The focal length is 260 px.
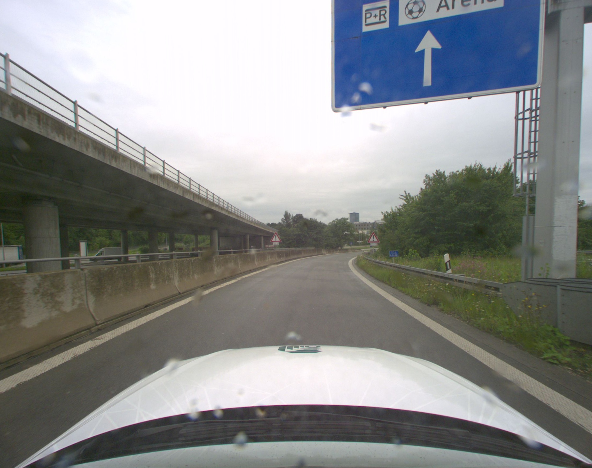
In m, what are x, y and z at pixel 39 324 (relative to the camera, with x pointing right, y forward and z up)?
(-3.66, 3.63, -1.27)

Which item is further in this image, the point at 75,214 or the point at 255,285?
the point at 75,214

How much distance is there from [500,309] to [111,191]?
56.0ft

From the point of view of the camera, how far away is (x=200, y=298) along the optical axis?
708 centimetres

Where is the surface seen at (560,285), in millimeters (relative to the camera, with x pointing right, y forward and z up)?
(4144, 4032, -798)

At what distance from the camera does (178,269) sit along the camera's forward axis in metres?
7.85

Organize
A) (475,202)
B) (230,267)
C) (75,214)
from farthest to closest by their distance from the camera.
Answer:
(75,214) > (475,202) > (230,267)

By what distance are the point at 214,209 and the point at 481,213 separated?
24382 millimetres

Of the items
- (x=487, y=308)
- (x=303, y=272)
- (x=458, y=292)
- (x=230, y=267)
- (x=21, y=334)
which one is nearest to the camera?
(x=21, y=334)

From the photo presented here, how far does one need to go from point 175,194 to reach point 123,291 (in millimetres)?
14086

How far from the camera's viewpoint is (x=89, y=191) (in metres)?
14.5

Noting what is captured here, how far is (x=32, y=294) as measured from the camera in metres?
3.64

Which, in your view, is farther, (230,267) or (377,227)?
(377,227)

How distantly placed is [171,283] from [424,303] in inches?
278

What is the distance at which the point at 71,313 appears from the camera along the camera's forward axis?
4.20 m

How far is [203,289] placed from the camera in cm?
863

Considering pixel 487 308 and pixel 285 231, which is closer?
pixel 487 308

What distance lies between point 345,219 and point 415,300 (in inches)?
2607

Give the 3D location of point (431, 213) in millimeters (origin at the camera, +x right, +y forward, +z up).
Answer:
(11357, 21835, 1658)

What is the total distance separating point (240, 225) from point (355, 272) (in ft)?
152

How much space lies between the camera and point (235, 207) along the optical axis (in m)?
39.4

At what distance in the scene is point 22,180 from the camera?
1081cm

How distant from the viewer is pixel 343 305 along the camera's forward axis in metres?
6.58
